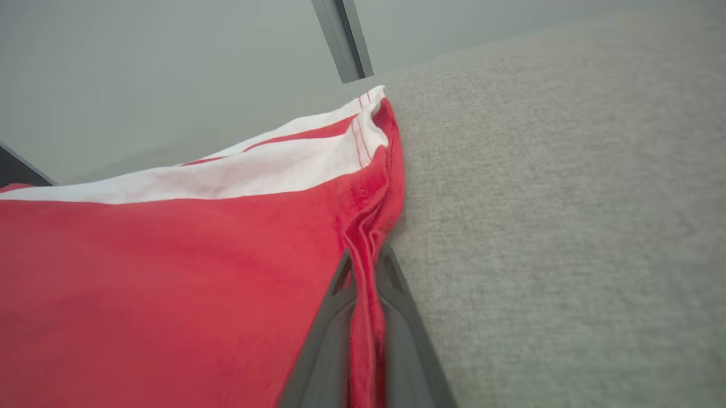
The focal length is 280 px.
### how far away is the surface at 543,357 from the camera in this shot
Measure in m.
0.070 m

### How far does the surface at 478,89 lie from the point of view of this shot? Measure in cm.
16.3 cm

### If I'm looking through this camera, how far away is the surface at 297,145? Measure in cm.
15.3 cm

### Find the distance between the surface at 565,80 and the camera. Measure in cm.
14.3 cm

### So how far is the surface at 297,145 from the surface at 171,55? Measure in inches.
23.6 in

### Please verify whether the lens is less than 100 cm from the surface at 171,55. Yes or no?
yes

